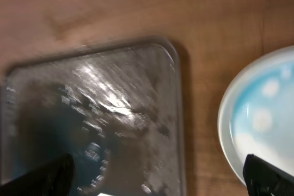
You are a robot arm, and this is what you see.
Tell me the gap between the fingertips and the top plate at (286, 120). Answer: 20.1 centimeters.
